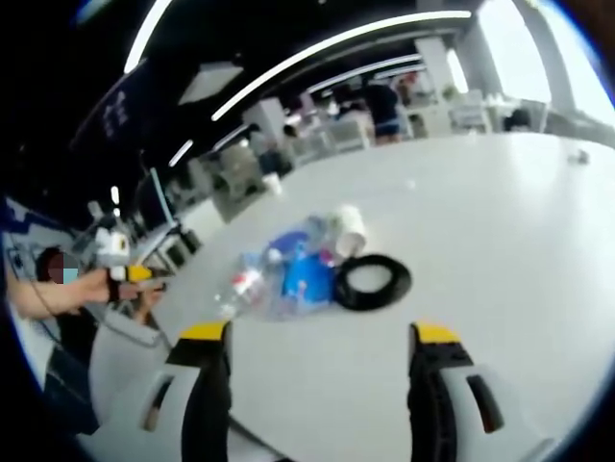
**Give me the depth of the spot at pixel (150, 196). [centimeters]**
Around 63.8 cm.

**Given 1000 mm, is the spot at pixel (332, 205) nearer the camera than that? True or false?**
True.

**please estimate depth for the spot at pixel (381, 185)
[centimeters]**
Around 56.5 cm.

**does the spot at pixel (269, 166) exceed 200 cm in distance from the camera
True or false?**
True.

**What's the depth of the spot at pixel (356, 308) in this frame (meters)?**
Around 0.256 m.

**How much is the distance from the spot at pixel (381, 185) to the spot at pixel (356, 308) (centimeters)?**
Around 41.6 cm.

